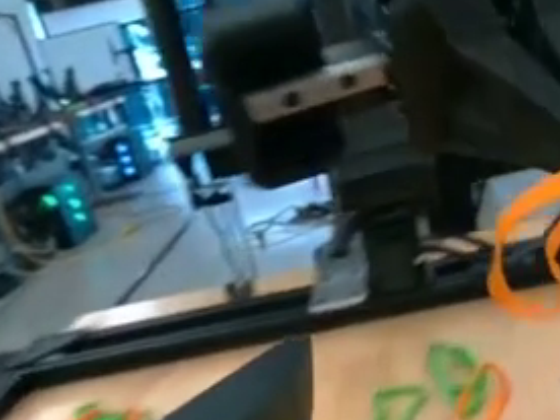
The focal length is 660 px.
Can you tell me whether the spot at pixel [1, 128] or the spot at pixel [518, 53] is closer to the camera?
spot at pixel [518, 53]
For this image, determine the depth of the spot at pixel [471, 321]. I need it in inches.
20.9
Now find how far the spot at pixel [1, 128] is from the spot at pixel [483, 67]. I need it in inches.
195.9
Which one's nearer, the spot at pixel [483, 67] or the spot at pixel [193, 70]?
spot at pixel [483, 67]
Is distance camera to the spot at pixel [479, 145] smaller than 15 inches? (yes/no)
Yes.
How far is the spot at pixel [471, 321] located from the spot at pixel [138, 92]? I need it in inches.
203.4
Depth reading at the spot at pixel [138, 92]? I need it in inches.
214.5
